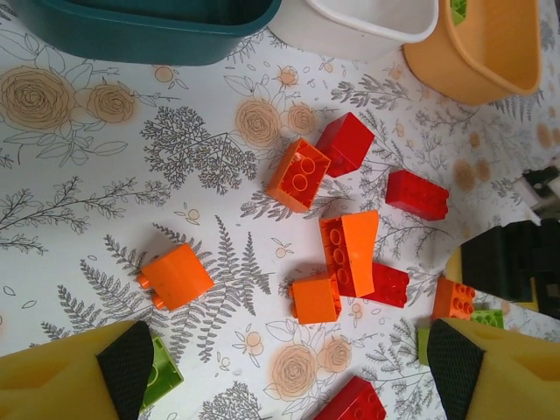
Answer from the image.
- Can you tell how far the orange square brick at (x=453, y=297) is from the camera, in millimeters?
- 329 mm.
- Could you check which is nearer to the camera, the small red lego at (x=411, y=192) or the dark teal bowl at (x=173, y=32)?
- The dark teal bowl, by the look of it.
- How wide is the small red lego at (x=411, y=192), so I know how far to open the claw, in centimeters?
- I'd say 3.4 cm.
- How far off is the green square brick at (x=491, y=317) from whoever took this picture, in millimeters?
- 363 mm, roughly.
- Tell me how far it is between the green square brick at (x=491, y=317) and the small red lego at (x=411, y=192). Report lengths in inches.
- It comes to 6.8 in.
